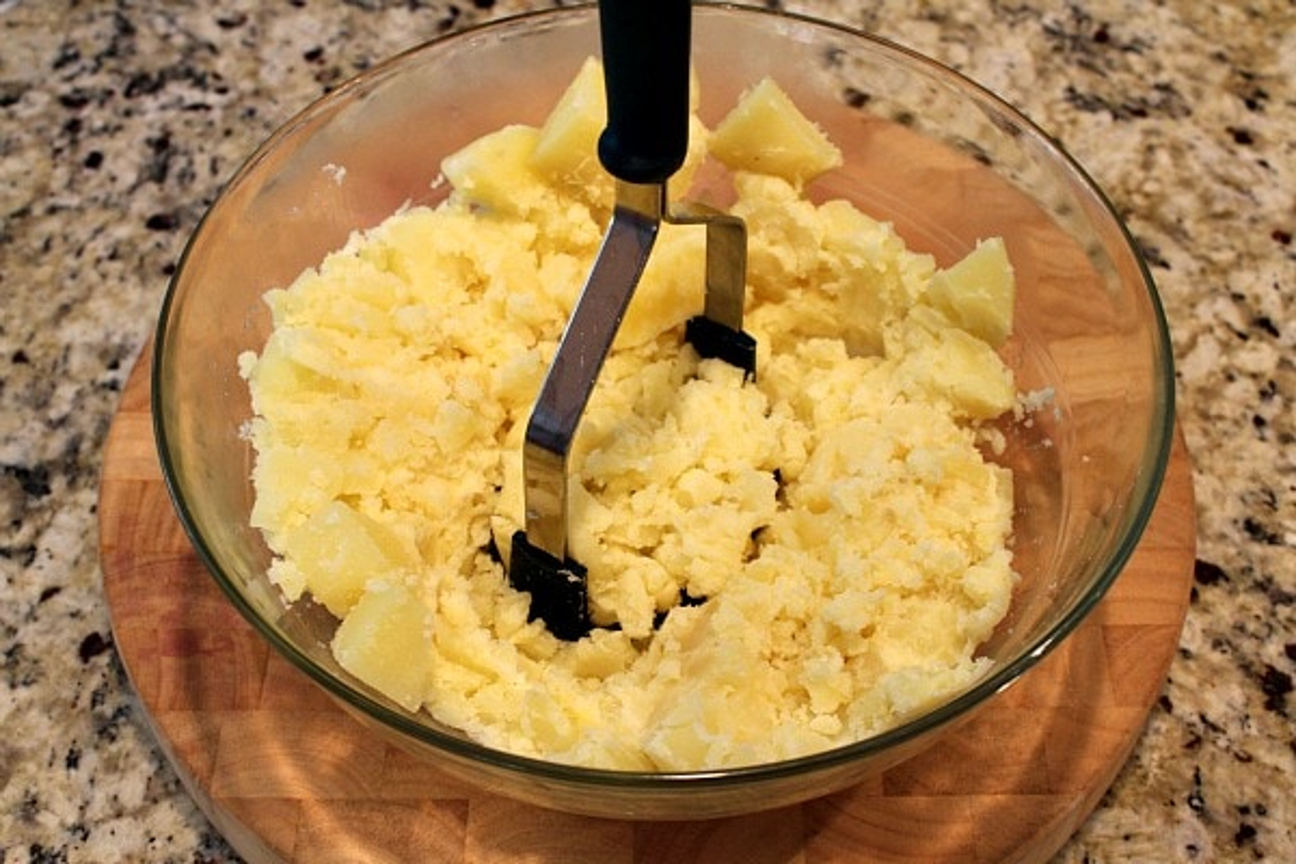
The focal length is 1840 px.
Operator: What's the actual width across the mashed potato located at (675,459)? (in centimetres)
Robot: I'd say 18.6 cm.
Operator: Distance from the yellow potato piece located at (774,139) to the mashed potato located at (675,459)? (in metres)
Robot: Close to 0.088 m.
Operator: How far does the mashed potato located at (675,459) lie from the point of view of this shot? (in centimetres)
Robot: Close to 44.8 cm.
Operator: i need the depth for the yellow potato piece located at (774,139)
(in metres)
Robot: It's 0.470 m away.
